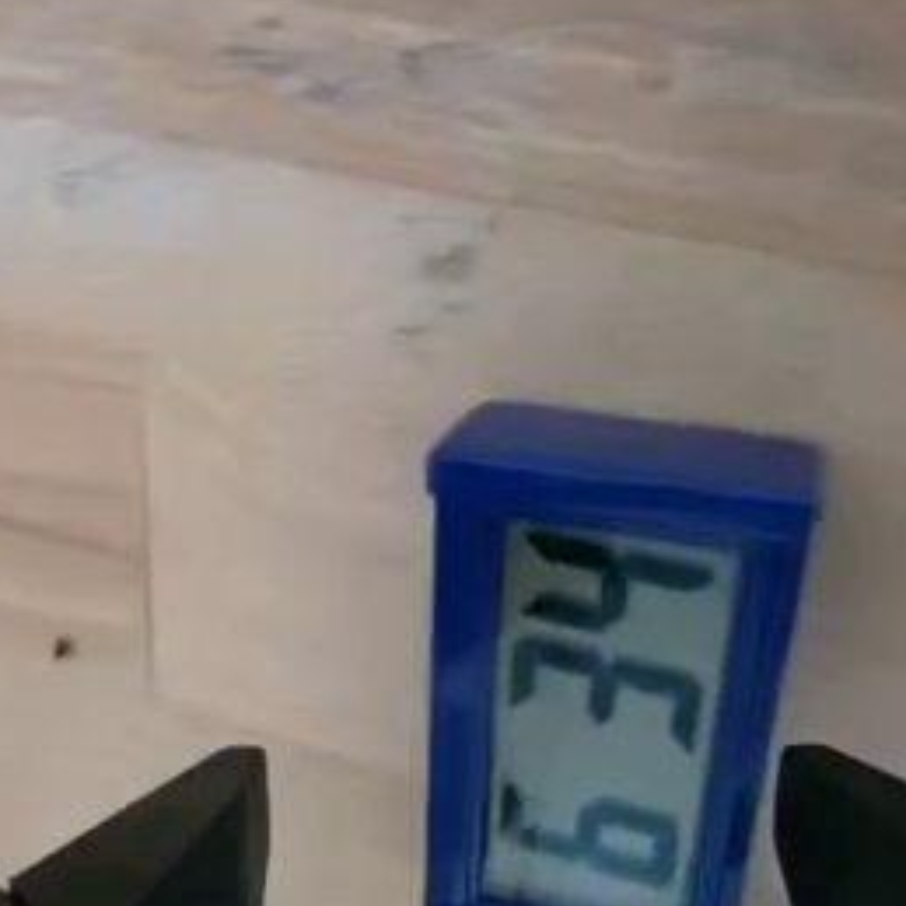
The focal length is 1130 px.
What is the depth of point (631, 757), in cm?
10.8
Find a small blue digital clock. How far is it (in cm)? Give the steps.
Position in the image: (620, 522)
Opposite edges: (431, 670), (771, 736)
Size in the image = √((771 - 431)² + (736 - 670)²) = 346 px
Actual size ≈ 3.2 cm
Depth = focal length · actual size / size in the image = 1130 · 3.2 / 346 = 10.5 cm
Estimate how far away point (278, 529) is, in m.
0.13
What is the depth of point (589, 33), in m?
0.10
